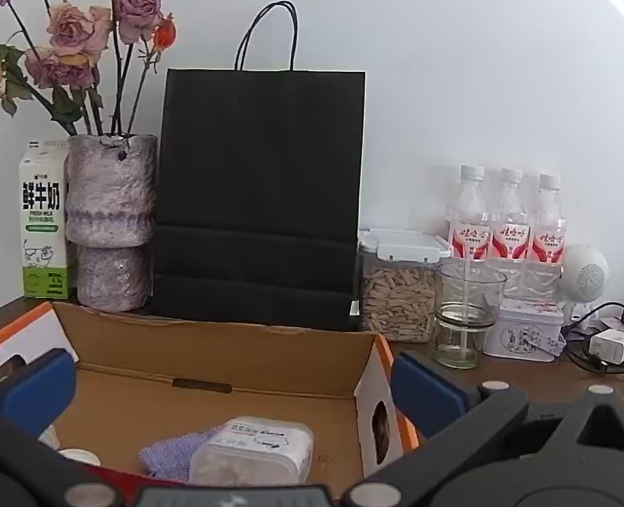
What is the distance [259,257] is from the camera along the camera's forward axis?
0.60m

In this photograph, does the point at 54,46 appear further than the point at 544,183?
No

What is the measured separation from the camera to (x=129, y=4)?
472 mm

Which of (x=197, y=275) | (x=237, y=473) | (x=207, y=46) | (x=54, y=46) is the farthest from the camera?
(x=207, y=46)

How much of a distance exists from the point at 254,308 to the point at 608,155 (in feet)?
1.96

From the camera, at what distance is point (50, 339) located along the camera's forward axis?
1.389 ft

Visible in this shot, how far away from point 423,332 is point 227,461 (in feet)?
1.31

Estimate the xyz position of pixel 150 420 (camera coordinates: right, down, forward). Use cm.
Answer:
(-13.8, 14.9, 39.5)

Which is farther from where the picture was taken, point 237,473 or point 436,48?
point 436,48

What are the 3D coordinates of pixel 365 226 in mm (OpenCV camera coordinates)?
(78, -39, 704)

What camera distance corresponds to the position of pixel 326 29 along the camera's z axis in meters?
0.65

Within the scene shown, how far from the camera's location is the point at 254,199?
1.945 feet

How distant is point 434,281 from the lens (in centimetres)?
59.9

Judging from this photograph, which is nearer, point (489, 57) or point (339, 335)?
point (339, 335)

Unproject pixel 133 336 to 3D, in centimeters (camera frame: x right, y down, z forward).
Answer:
(-17.4, 8.4, 45.3)

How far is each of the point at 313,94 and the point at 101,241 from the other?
0.33m

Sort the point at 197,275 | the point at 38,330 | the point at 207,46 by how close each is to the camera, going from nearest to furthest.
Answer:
1. the point at 38,330
2. the point at 197,275
3. the point at 207,46

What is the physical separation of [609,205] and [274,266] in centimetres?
54.4

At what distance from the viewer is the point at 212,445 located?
0.28 meters

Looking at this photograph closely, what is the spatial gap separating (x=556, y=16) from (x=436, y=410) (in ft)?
2.43

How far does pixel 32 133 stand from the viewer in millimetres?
699

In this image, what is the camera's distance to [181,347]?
45.5 centimetres

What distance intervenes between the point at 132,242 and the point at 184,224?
0.260ft
